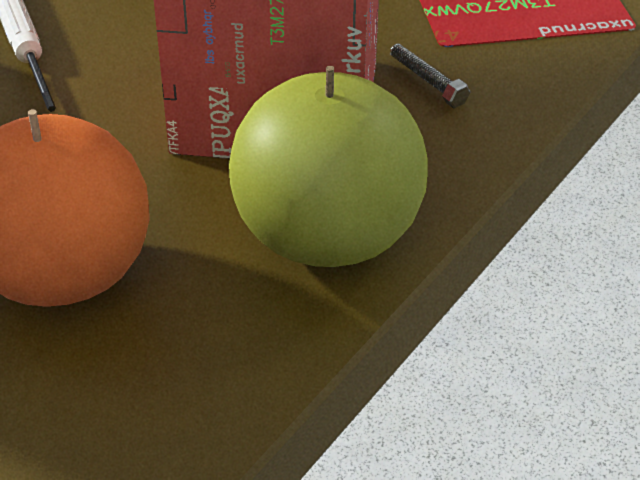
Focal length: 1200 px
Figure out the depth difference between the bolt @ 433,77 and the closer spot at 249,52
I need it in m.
0.062 meters

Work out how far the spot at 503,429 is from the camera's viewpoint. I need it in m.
1.355 meters

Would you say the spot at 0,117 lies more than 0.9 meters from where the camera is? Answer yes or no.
no

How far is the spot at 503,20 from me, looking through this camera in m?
0.512 meters

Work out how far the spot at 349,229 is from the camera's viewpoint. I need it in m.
0.368 meters

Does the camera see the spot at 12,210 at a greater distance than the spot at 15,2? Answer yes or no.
no

